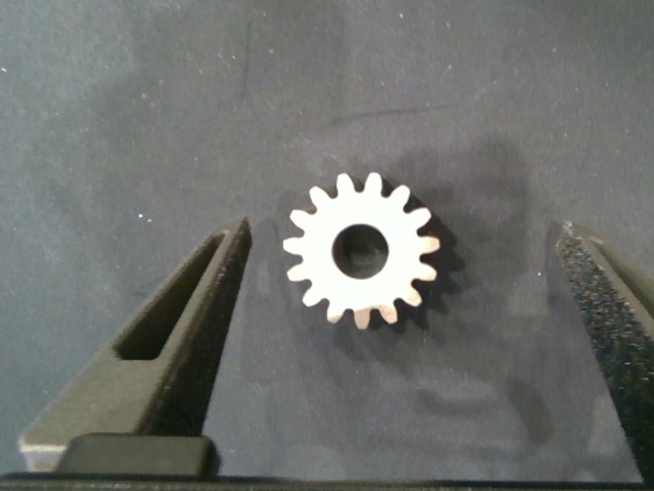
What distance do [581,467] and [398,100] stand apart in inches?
5.41

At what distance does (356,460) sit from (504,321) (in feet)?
0.232

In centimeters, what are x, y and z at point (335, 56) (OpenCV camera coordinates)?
(0.3, -5.8, 13.5)

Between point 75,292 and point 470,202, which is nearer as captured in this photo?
point 470,202

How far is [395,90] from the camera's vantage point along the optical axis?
134mm

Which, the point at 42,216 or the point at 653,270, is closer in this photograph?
the point at 653,270

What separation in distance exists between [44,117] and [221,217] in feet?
0.215

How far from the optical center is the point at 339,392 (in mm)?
151

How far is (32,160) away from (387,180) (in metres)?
0.117

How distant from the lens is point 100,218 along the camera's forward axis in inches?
6.03

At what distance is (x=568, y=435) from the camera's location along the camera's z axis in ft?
0.467

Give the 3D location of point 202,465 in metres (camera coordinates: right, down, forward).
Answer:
(-0.017, 0.030, 0.061)

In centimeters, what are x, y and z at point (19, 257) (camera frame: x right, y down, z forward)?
(-10.4, 0.4, 15.9)

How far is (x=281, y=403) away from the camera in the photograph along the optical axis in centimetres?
15.5

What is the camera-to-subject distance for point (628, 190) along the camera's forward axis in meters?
0.129

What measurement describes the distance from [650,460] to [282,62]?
13.6 cm

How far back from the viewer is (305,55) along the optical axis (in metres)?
0.136

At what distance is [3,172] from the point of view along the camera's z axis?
0.510 ft

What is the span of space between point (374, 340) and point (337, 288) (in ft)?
0.116

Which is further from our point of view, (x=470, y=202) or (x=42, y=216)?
(x=42, y=216)

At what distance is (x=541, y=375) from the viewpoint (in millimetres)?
141
